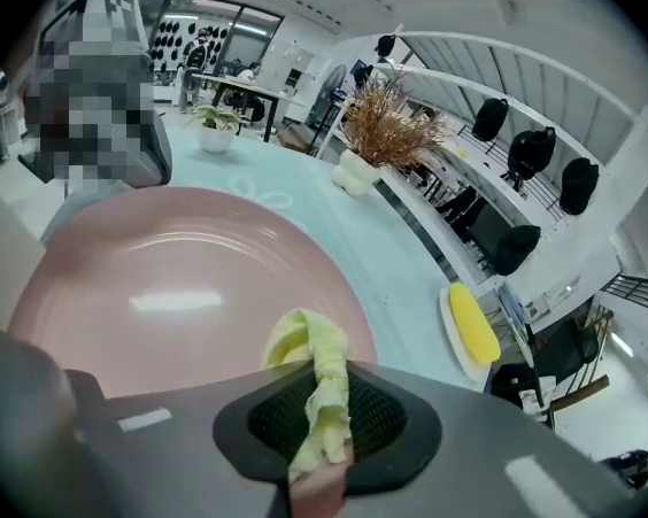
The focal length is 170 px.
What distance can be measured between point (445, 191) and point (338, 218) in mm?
2432

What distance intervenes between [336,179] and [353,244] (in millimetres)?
207

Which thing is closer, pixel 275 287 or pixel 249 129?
pixel 275 287

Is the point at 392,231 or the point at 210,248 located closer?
the point at 210,248

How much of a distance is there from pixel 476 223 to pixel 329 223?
1429 mm

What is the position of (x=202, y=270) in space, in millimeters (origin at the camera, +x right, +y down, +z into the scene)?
(-95, 8, 121)

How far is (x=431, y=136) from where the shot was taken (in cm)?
24.3

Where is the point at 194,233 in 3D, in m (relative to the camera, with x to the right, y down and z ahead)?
(-0.111, -0.023, 0.130)

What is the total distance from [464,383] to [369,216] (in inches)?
13.31

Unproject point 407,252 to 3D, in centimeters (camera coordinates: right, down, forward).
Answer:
(16.7, -1.5, 32.7)

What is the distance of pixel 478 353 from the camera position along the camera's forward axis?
0.608 ft

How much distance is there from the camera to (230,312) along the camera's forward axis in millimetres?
112

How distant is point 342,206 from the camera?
322mm

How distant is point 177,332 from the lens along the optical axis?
0.087 metres

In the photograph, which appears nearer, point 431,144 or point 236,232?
point 236,232

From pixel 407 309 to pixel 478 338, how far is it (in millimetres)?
139

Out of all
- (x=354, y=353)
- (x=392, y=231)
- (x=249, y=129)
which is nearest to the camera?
(x=354, y=353)

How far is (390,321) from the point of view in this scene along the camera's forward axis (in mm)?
184

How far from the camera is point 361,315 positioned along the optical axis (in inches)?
4.96

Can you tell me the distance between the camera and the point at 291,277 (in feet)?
0.488

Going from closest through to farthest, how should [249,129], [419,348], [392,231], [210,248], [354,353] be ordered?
[354,353], [210,248], [419,348], [392,231], [249,129]

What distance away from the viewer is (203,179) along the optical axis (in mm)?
198

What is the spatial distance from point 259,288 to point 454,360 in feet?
0.906
